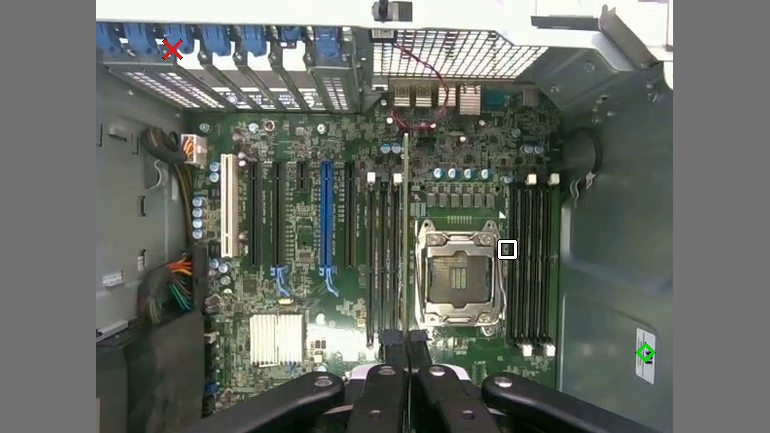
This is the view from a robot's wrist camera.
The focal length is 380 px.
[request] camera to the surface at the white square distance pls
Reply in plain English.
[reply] The depth is 33.8cm.
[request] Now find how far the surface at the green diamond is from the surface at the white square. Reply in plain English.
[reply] Best guess: 13.2cm.
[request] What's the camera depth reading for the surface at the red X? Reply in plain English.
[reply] 22.1cm, roughly.
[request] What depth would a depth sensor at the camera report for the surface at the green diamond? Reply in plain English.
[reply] About 22.9cm.
